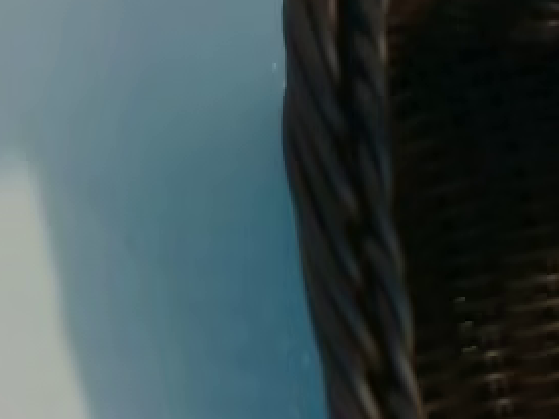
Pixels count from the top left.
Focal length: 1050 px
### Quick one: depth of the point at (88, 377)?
15.4 centimetres

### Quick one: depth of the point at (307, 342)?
16.4 centimetres

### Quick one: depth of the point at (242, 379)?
16.1 centimetres

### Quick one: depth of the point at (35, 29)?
15.4 centimetres

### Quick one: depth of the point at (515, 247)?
16.0 centimetres

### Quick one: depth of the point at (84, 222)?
15.5 centimetres

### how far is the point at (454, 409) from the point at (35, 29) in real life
8.4 centimetres

